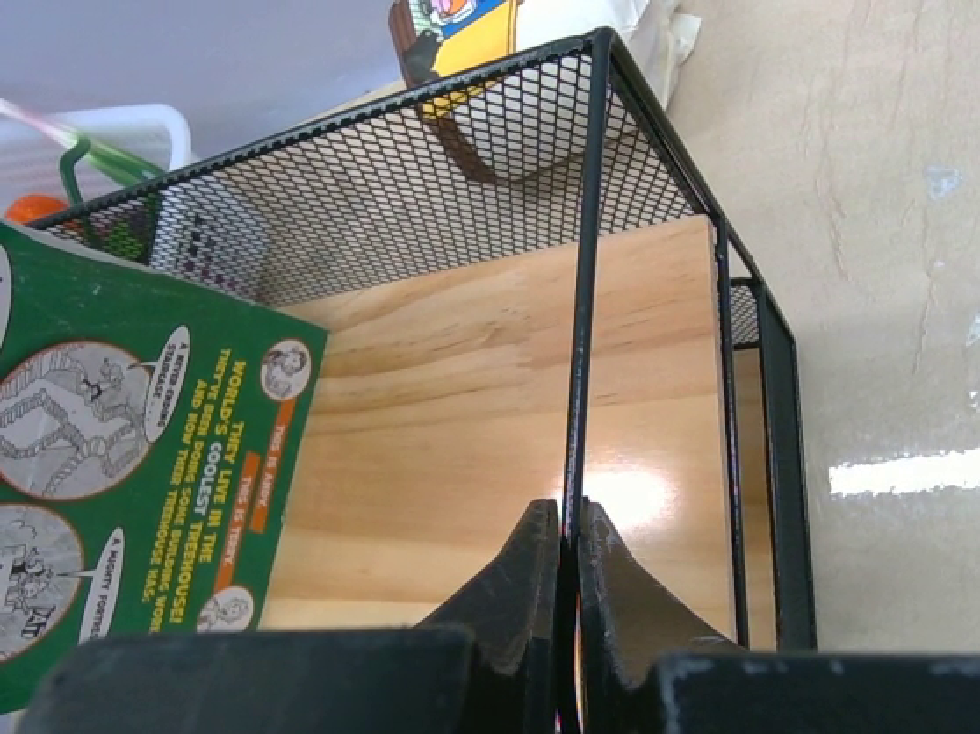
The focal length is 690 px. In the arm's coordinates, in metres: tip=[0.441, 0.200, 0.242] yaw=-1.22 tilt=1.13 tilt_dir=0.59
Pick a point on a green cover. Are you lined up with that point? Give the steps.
Green cover: at (158, 394)
Spot straight below the gripper: (657, 529)
Gap right in the image ≈ -0.128 m
Gap up in the image ≈ 0.038 m
Image right, in the arm's axes = (cos(yaw), sin(yaw)) = (cos(-1.22), sin(-1.22)) = (0.344, -0.939)
Image up, in the arm's axes = (-sin(yaw), cos(yaw)) = (0.939, 0.344)
Move = gap right × image right + gap up × image up = -0.128 × (0.344, -0.939) + 0.038 × (0.939, 0.344) = (-0.008, 0.133) m
Goal = tip + move = (0.441, 0.200) + (-0.008, 0.133) = (0.433, 0.333) m
Distance to move = √((-0.008)² + 0.133²) = 0.133 m
Lined up (within 0.02 m)? 0.133 ≥ 0.02, so no
